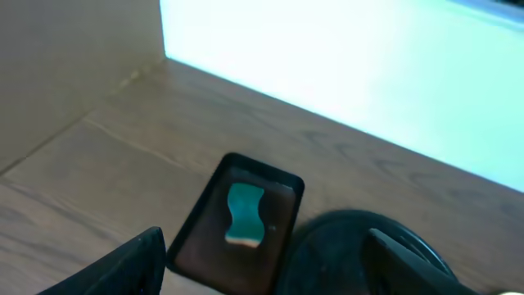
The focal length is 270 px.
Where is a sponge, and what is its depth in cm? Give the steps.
Pixel: (244, 215)
Opposite edges: (244, 243), (247, 184)
Apparent size = sqrt((247 - 244)**2 + (243 - 184)**2) = 59 px
True size ~ 11.7 cm
Distance = focal length * true size / apparent size = 270 * 11.7 / 59 = 53.5 cm
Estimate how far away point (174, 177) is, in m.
0.566
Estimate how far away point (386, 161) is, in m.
0.697
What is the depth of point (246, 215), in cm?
50.3
